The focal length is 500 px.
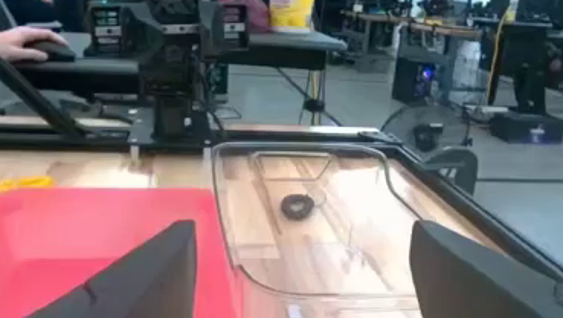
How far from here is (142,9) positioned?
52.6 cm

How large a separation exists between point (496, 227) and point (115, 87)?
789 mm

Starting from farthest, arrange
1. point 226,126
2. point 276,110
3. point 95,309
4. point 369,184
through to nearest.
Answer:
point 276,110
point 226,126
point 369,184
point 95,309

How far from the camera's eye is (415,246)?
4.11 inches

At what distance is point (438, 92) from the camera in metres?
4.80

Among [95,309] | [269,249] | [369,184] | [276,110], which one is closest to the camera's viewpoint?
[95,309]

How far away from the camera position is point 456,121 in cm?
301.7

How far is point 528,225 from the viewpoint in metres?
2.67

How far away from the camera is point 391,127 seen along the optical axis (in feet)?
9.61

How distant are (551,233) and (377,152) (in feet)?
7.25

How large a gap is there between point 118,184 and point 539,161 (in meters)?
3.73

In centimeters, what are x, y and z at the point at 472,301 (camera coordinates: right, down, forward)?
(3.1, 2.3, 8.2)

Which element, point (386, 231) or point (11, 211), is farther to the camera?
point (386, 231)

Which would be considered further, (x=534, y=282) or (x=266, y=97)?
(x=266, y=97)

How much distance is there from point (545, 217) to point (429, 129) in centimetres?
79.1

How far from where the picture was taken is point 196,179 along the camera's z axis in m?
0.65

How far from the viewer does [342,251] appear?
50.9cm

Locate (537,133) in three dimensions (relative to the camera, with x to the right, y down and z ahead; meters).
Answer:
(2.091, -0.206, 4.107)

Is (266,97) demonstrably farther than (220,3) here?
Yes

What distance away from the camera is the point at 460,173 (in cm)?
74.1

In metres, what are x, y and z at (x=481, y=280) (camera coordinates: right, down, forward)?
(0.032, 0.019, 0.079)

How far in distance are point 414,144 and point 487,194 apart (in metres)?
0.55

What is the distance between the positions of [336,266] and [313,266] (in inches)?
0.90
